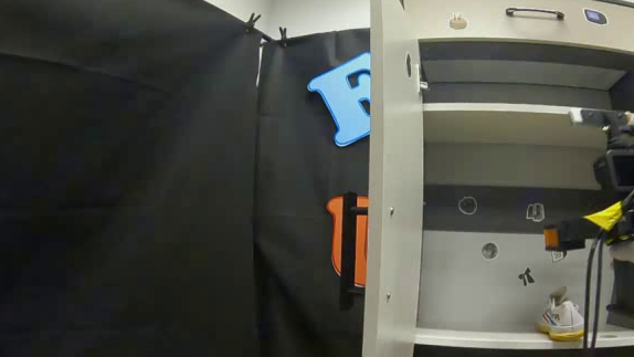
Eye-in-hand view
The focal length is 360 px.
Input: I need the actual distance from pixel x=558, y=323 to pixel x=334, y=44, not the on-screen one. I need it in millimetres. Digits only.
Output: 1050
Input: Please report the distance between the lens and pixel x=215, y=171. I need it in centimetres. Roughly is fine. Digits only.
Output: 93
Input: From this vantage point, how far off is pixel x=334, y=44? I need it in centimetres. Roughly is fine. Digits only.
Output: 108
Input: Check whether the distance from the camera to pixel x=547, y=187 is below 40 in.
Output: Yes
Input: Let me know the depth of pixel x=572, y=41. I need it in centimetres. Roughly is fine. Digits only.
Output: 48
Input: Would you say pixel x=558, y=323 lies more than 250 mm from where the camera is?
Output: Yes
